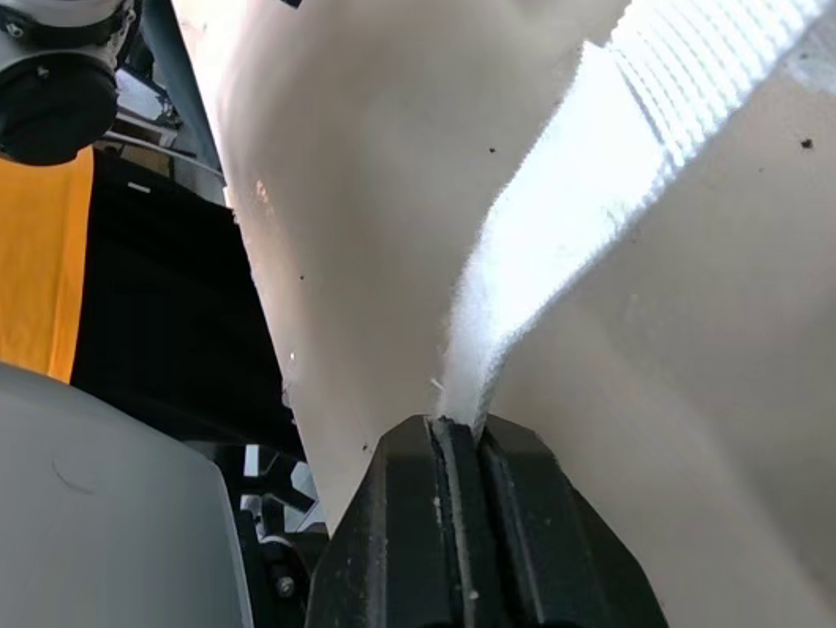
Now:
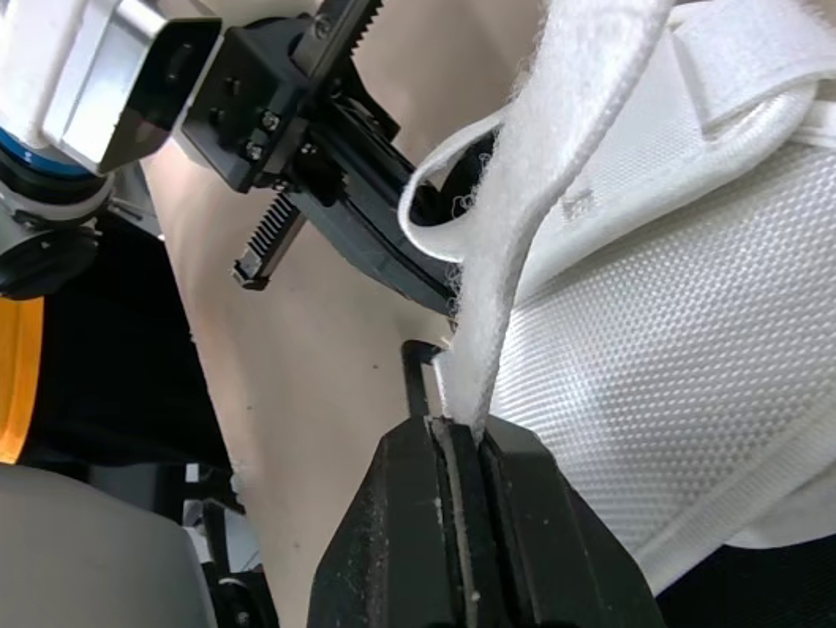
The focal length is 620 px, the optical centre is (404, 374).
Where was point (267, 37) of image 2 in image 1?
out of view
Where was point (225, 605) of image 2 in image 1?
[263, 566]
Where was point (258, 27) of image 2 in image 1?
out of view
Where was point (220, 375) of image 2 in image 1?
[265, 252]
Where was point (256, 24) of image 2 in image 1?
out of view
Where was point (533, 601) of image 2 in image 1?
on the gripper
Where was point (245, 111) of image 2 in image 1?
out of view
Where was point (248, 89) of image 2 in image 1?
out of view
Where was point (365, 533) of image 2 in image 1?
on the gripper
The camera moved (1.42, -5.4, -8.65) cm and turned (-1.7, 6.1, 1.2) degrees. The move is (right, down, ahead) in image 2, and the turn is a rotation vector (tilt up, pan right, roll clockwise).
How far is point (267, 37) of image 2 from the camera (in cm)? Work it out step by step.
In image 1: out of view, so can't triangulate
Estimated depth ≈ 17.2 cm
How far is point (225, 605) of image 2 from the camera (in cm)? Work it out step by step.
In image 1: (263, 566)
Lens distortion: small
Corrected for the turn = (263, 566) rotated by (1.7, -6.1, -1.2) degrees = (197, 555)
Disparity in y = 555 - 605 = -50 px
Pixels from centre = 555 - 374 = 181 px
Depth = (focal length × move down - pixels from centre × move ahead) / disparity = (620 × (-5.4) - 181 × (-8.65)) / (-50) = (-3348 - (-1565.65)) / (-50) = -1782.35 / (-50) = 35.6 cm
